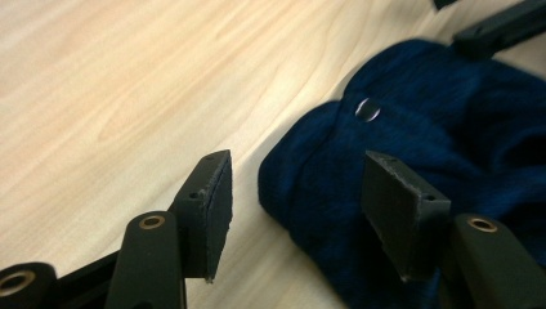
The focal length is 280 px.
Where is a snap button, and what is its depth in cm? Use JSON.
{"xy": [367, 110], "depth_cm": 17.0}
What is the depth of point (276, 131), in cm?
16.9
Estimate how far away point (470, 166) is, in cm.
14.8
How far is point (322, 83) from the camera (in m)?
0.185
